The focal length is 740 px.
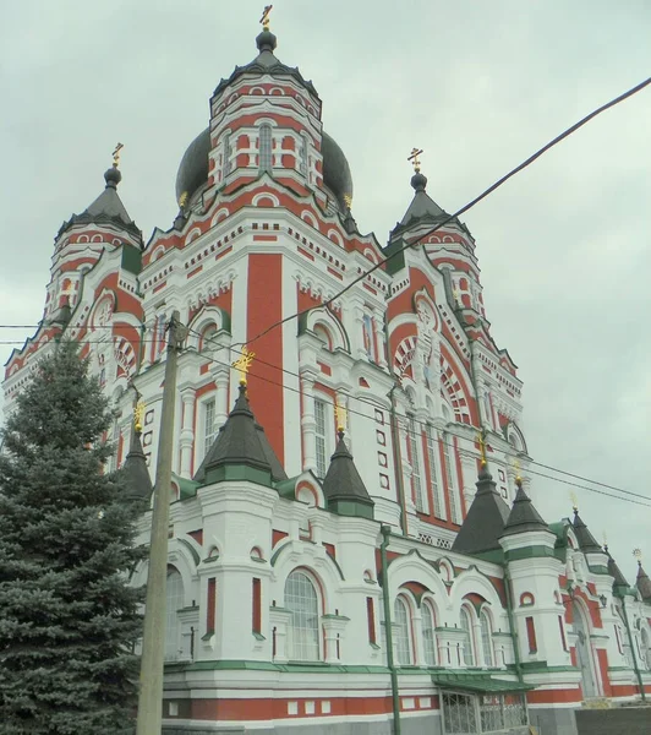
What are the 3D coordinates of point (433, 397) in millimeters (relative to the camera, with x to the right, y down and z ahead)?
(3850, 1066, 26406)

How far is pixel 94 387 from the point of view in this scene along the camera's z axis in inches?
500

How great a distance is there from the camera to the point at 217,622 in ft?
41.0

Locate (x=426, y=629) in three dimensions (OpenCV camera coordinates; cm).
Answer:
(236, 610, 1733)

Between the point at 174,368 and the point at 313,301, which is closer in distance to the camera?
the point at 174,368

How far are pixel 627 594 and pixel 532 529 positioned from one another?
11.2 m

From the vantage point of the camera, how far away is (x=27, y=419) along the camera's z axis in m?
12.0

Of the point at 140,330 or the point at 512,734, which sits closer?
the point at 512,734

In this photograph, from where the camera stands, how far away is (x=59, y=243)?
3309 centimetres

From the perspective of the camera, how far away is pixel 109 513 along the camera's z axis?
11.2 metres

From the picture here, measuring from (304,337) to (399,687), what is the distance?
911 cm

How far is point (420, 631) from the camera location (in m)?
16.8

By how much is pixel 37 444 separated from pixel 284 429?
7.46 m

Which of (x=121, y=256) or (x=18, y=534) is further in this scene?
(x=121, y=256)

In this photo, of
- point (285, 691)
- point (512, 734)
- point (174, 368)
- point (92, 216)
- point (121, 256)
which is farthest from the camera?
point (92, 216)

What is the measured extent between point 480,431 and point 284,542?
1480 cm

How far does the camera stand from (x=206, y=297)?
71.1ft

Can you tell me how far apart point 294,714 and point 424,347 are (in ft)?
51.8

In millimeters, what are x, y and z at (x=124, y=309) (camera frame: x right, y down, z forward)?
(-7102, -2051, 26203)

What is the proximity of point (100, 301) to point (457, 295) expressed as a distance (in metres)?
15.3

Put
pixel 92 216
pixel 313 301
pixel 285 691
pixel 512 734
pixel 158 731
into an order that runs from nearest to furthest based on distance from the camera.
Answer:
pixel 158 731 < pixel 285 691 < pixel 512 734 < pixel 313 301 < pixel 92 216

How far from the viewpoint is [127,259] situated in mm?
26766

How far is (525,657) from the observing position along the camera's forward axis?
1980 centimetres
